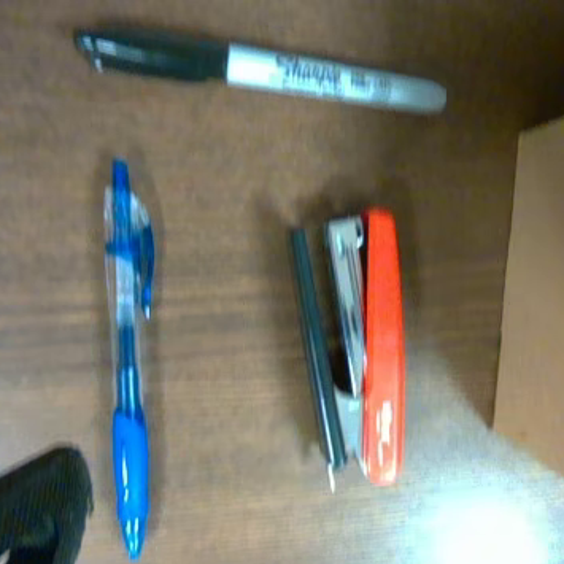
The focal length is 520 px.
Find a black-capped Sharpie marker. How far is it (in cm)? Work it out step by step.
Position in the image: (170, 56)
Opposite edges: (77, 43), (445, 94)
Size in pixels = √((445 − 77)² + (94 − 43)²) = 372 px
True size ≈ 13.7 cm
Depth = focal length × true size ÷ size in pixels = 520 × 13.7 ÷ 372 = 19.2 cm
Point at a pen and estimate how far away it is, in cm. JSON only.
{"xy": [127, 221], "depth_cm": 18.1}
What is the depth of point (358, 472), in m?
0.219
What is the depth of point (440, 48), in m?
0.215
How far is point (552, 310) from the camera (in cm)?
19.9
